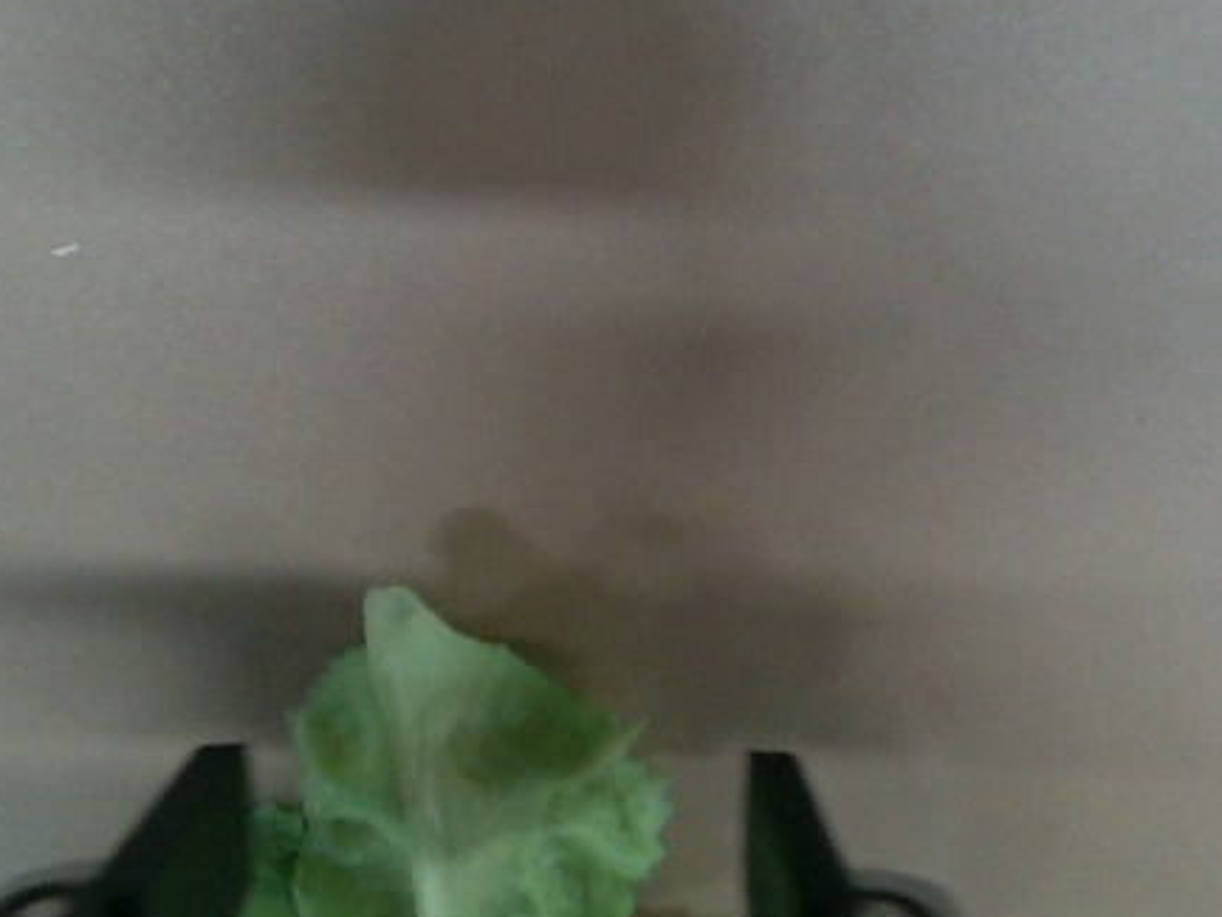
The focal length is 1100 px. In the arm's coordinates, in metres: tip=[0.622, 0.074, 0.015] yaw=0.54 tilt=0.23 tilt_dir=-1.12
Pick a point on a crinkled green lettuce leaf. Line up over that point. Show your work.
Crinkled green lettuce leaf: at (469, 893)
Where the gripper would land: (504, 797)
Offset right in the picture ≈ -0.006 m
Offset up in the picture ≈ -0.017 m
Picture right, in the arm's axes = (cos(yaw), sin(yaw)) = (cos(0.54), sin(0.54)) = (0.858, 0.514)
Picture up, in the arm's axes = (-sin(yaw), cos(yaw)) = (-0.514, 0.858)
Move = offset right × picture right + offset up × picture up = -0.006 × (0.858, 0.514) + (-0.017) × (-0.514, 0.858) = (0.004, -0.018) m
Goal = tip + move = (0.622, 0.074) + (0.004, -0.018) = (0.626, 0.056) m
Distance to move = √(0.004² + (-0.018)²) = 0.018 m
Lined up before moving (within 0.02 m)? 0.018 < 0.02, so yes
